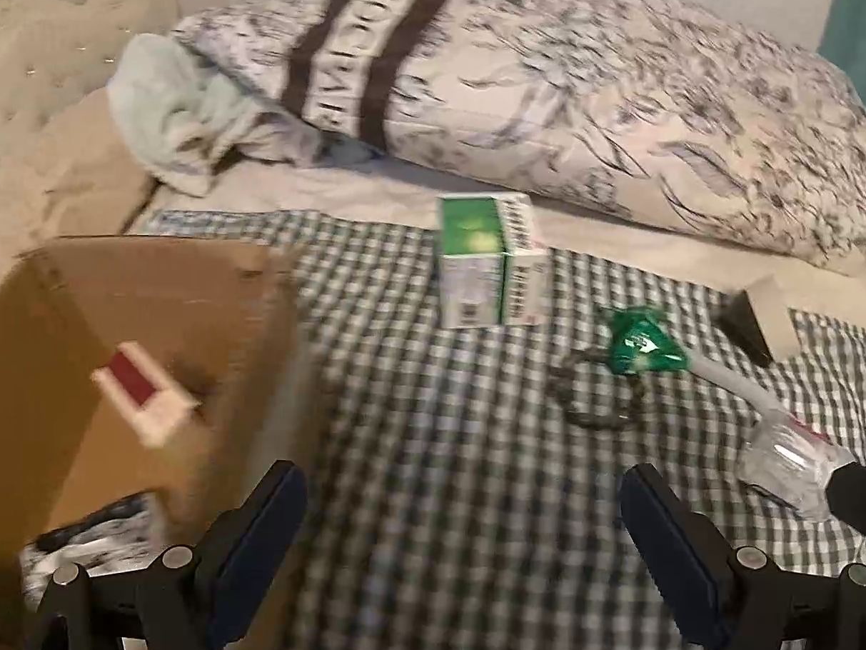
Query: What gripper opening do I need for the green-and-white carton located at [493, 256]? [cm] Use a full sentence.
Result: The green-and-white carton located at [493, 256] measures 7.7 centimeters across.
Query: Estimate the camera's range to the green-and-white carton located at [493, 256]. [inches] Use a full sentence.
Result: The camera sees the green-and-white carton located at [493, 256] at a depth of 11.9 inches.
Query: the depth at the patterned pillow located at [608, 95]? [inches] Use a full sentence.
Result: The z-distance from the camera to the patterned pillow located at [608, 95] is 14.7 inches.
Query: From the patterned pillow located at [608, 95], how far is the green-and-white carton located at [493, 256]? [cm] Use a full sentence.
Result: The patterned pillow located at [608, 95] and the green-and-white carton located at [493, 256] are 24.0 centimeters apart.
